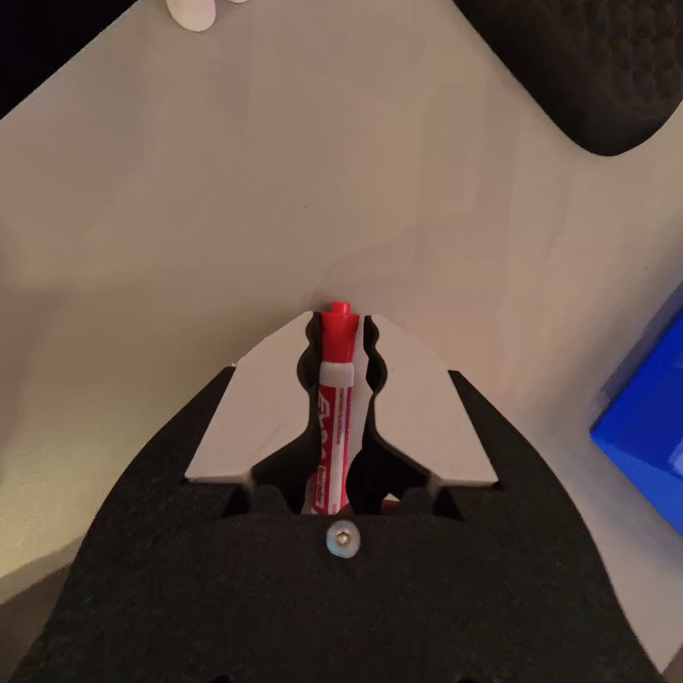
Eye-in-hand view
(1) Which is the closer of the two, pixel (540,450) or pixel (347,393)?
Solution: pixel (347,393)
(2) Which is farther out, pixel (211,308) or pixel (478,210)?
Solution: pixel (478,210)
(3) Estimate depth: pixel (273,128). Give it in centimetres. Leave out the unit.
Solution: 13.1
